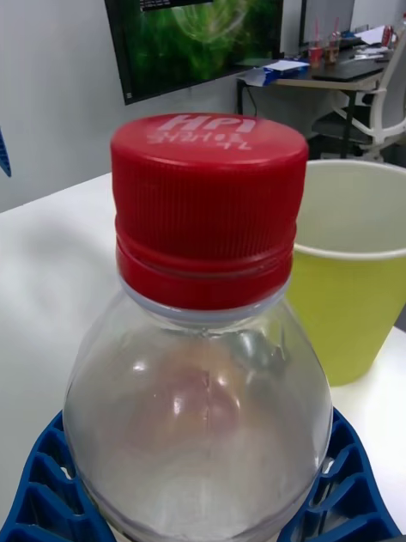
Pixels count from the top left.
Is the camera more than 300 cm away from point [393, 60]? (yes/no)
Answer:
No
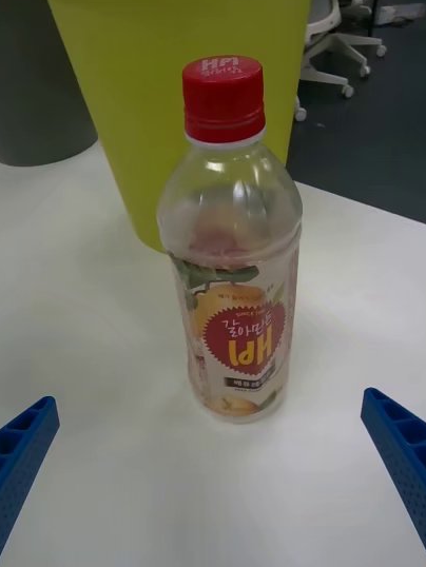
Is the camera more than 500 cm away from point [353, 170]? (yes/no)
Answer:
No
